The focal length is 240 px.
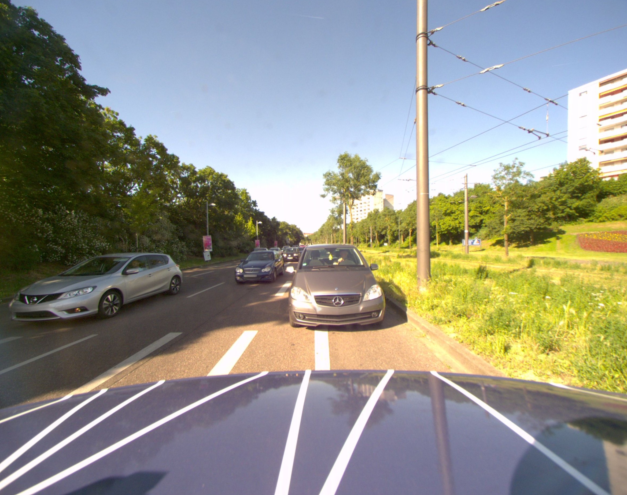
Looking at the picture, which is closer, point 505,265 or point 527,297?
point 527,297

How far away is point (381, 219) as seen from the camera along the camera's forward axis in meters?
51.2

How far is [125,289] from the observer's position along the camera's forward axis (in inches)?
242

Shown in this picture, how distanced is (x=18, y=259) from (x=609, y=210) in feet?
199

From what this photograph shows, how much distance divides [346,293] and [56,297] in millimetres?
5980

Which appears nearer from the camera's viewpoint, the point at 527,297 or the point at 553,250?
the point at 527,297

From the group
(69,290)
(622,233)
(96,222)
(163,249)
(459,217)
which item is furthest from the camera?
(459,217)

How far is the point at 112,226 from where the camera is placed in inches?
752

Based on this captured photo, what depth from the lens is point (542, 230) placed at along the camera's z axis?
38780mm

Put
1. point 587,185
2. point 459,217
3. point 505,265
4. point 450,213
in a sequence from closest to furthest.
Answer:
point 505,265, point 587,185, point 459,217, point 450,213

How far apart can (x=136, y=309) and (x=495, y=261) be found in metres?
20.1

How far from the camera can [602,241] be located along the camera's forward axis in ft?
99.7

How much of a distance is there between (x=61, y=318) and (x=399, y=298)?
7507 mm

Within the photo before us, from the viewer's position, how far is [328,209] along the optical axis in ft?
106

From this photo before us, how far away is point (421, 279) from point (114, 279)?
7.70 metres

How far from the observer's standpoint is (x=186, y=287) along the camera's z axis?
1064cm

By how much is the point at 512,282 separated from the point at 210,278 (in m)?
13.3

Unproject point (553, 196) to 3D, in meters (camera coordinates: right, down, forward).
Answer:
(29.91, -6.31, 31.24)

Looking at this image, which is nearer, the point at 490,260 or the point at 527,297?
the point at 527,297

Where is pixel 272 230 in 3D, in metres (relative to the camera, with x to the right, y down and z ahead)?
(-10.22, -4.21, 59.66)

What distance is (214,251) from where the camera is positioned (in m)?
30.9

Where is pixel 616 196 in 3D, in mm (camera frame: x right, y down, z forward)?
(44454, -7506, 36973)

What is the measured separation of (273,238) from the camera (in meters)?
74.9
